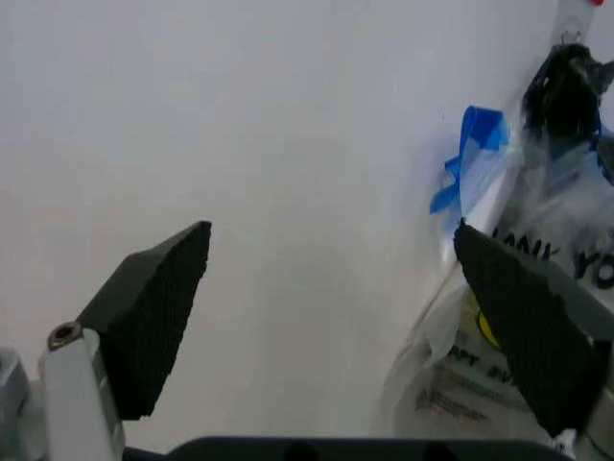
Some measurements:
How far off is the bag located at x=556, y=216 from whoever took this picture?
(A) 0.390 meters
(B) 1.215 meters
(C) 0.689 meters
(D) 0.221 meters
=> (A)
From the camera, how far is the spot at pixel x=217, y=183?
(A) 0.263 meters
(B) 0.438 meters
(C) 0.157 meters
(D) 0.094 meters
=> (B)
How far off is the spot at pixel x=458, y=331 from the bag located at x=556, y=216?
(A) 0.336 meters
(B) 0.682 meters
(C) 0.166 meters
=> (C)
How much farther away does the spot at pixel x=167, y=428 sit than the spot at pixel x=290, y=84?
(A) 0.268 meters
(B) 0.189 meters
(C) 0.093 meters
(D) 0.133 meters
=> (D)
